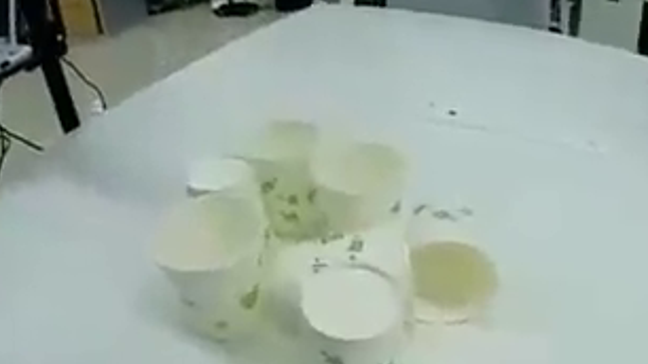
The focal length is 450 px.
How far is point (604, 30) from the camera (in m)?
2.050
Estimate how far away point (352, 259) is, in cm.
27.8
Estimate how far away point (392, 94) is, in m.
0.623
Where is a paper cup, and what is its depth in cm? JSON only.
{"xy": [208, 242], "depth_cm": 27.6}
